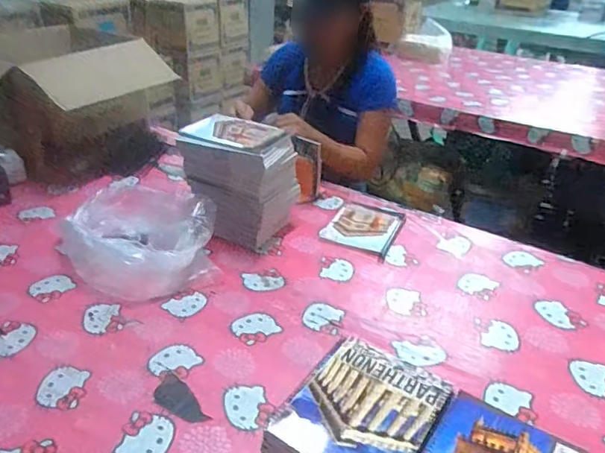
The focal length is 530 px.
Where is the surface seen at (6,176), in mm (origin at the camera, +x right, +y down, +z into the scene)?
(-804, -137, 1402)

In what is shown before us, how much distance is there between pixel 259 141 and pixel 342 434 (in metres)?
0.684

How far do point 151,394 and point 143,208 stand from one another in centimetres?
49.6

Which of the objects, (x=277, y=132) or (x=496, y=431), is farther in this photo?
(x=277, y=132)

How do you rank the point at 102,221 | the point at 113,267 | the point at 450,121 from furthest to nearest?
1. the point at 450,121
2. the point at 102,221
3. the point at 113,267

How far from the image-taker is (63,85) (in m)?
1.376

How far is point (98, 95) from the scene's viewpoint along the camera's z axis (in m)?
1.442

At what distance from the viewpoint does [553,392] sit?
852 millimetres

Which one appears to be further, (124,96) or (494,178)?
(494,178)

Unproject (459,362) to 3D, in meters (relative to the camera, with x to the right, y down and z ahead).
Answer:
(0.258, 0.225, 0.896)

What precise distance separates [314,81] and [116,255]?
83.8cm

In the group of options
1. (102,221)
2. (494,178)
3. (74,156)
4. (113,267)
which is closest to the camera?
(113,267)

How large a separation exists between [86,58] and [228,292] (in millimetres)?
878

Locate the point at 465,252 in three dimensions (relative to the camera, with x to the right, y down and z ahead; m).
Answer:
(0.357, 0.058, 1.192)

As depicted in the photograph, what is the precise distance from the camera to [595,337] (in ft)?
3.195

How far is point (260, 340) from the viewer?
908mm

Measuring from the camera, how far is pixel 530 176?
101.99 inches

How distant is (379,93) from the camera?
1.550 m

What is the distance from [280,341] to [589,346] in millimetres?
532

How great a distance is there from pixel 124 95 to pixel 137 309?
0.795 metres

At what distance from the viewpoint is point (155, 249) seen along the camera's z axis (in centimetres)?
99.5

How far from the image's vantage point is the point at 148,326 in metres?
0.931

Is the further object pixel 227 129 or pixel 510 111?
pixel 510 111
